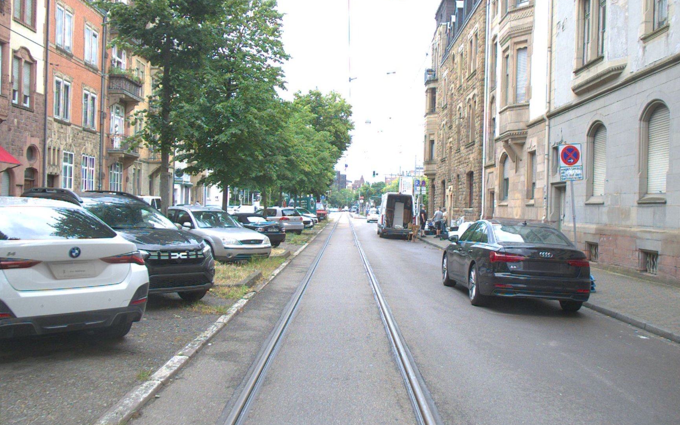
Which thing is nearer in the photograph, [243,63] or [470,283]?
[470,283]

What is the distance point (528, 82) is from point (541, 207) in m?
4.95

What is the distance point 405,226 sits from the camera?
3784 cm

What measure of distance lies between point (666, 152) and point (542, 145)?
8487 millimetres

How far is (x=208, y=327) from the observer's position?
7744mm

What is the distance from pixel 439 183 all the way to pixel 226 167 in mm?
29906

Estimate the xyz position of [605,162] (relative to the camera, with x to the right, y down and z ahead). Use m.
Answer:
(7.46, -1.35, 17.71)

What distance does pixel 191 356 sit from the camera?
20.6ft

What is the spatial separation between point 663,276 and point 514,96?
1258 cm

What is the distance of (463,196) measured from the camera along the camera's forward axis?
3651cm

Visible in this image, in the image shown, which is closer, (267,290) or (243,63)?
(267,290)

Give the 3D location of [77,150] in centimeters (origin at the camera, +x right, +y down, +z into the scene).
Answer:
(-1455, -327, 3549)

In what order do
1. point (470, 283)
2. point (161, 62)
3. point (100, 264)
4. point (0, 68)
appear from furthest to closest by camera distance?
point (0, 68), point (161, 62), point (470, 283), point (100, 264)

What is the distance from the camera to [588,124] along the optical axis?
18.5 meters

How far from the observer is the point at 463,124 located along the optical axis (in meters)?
37.2

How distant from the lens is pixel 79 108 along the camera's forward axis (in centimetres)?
3569

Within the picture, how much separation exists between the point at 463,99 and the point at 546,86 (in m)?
15.0

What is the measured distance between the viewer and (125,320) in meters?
6.17

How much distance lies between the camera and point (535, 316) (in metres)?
9.82

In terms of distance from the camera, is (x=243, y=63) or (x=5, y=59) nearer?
(x=243, y=63)

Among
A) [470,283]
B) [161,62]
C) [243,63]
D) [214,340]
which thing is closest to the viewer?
[214,340]

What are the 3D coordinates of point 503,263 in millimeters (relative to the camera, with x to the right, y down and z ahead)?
(2588, 769, 10034)

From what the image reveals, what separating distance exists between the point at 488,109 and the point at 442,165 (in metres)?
15.1
